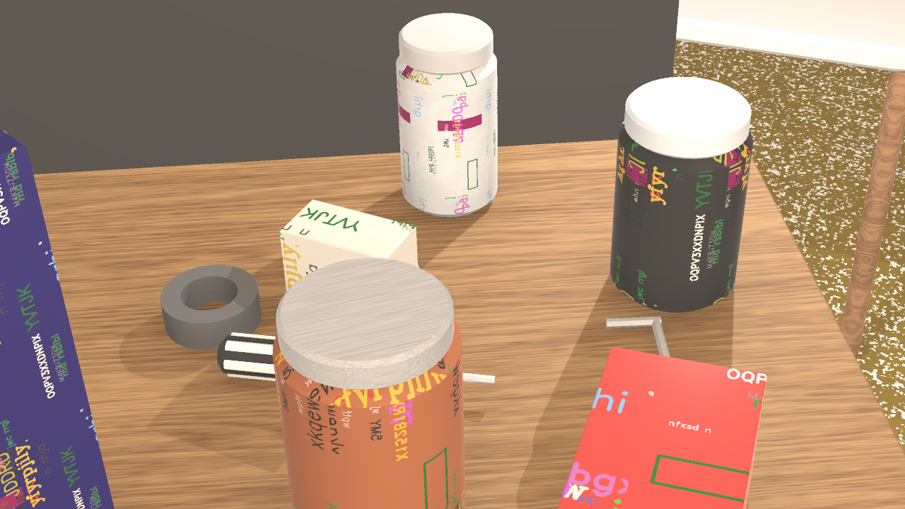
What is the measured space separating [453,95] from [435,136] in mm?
30

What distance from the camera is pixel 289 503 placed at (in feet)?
2.066

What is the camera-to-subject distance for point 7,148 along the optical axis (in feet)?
1.556

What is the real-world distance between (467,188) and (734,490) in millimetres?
334

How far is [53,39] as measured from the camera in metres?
1.075

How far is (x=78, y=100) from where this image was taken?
1.109 meters

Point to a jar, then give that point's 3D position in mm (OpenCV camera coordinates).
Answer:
(370, 389), at (-33, 54, 527)

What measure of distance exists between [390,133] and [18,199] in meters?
0.682

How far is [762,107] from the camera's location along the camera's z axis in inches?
89.95

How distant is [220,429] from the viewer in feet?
2.208

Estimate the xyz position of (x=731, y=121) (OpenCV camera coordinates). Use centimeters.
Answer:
(14.6, -7.0, 68.5)

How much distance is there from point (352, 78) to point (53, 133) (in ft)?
0.857

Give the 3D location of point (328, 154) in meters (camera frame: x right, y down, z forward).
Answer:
(-0.110, -0.088, 1.160)

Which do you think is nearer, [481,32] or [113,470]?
[113,470]

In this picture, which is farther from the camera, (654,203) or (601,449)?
(654,203)

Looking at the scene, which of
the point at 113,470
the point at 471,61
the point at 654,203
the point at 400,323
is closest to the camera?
the point at 400,323

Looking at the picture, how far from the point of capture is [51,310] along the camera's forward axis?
51.5 cm

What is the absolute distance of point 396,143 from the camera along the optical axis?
1.159 metres
